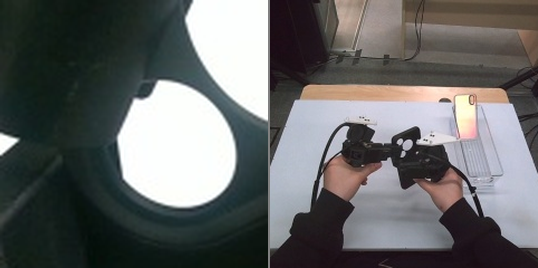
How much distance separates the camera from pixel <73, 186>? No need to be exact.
About 9 cm.
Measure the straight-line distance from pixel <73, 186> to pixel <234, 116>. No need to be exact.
About 3 cm.
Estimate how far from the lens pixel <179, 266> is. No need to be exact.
About 8 cm.
